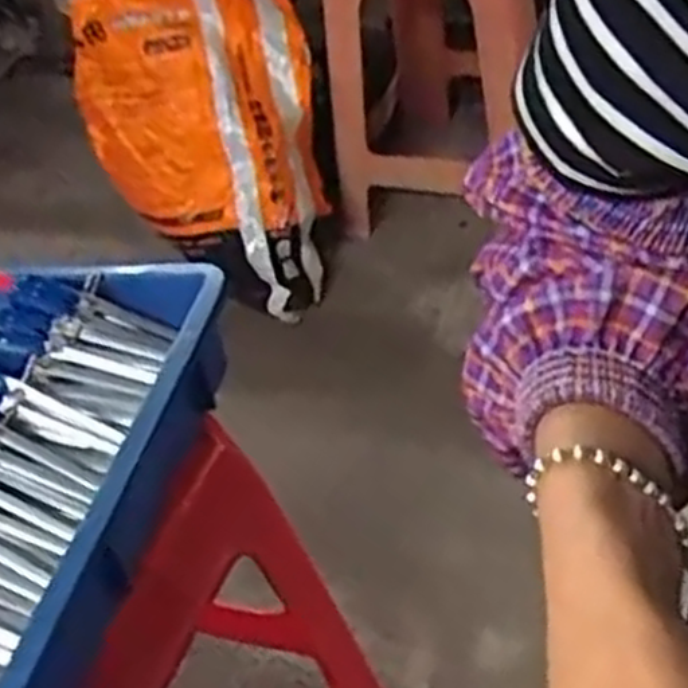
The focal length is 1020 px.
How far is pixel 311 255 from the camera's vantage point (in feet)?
4.890

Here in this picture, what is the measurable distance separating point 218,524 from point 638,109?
0.418m

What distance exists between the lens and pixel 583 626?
0.270m

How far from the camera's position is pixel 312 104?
148.6cm

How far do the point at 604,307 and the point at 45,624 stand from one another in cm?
29.7

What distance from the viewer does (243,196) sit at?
1439 mm

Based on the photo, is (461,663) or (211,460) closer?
(211,460)

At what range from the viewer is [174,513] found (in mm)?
614

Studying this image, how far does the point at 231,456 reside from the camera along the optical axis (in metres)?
0.682

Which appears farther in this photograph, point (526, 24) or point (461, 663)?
point (526, 24)

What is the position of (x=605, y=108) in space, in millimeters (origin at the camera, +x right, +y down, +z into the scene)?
(86, -78, 337)

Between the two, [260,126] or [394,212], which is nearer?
[260,126]

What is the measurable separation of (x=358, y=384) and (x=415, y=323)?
13.2 centimetres

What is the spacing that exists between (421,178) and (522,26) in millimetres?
339

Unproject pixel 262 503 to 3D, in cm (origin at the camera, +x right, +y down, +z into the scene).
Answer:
(-5.6, 11.0, 70.6)

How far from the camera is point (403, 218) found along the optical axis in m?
1.578

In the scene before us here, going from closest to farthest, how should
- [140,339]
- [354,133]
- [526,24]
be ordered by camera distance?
[140,339] < [526,24] < [354,133]

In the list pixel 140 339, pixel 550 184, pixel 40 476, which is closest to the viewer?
pixel 550 184

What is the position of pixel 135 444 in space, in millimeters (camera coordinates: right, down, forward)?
(-114, 55, 563)

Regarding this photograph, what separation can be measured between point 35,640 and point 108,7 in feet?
3.821

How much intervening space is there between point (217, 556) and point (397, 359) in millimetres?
893

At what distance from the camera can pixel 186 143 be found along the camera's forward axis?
144.6 cm

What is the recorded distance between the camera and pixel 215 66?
4.708 ft
